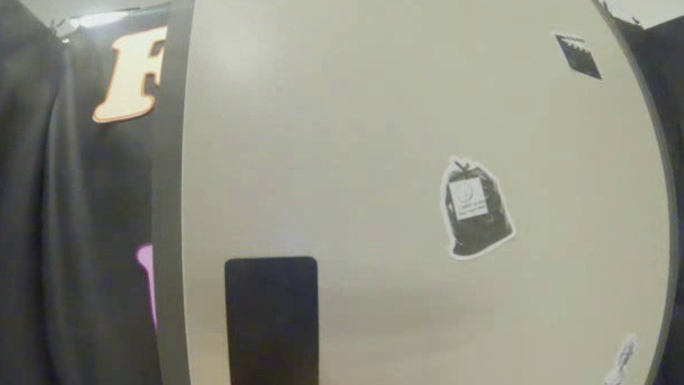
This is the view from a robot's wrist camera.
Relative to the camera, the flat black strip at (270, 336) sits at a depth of 103 millimetres.
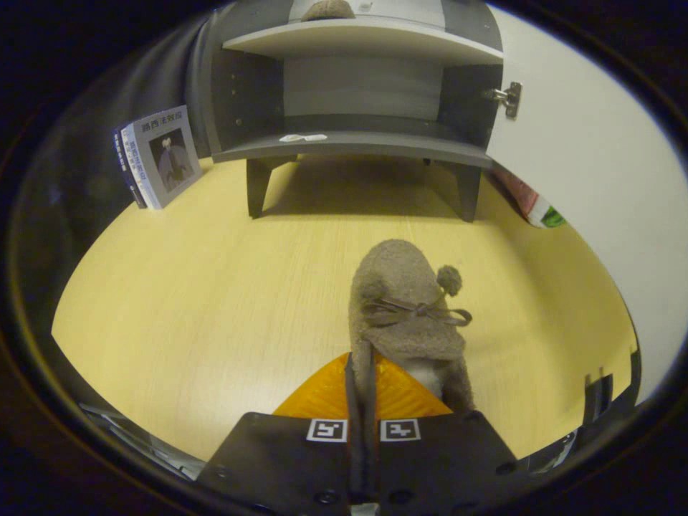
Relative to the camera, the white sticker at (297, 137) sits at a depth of 240 millimetres.
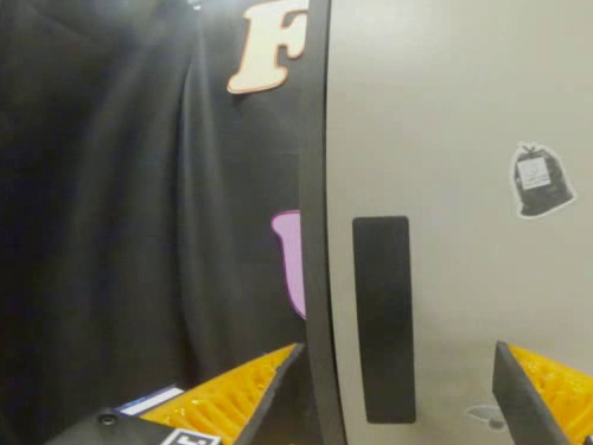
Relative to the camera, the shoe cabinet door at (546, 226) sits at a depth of 176 millimetres.
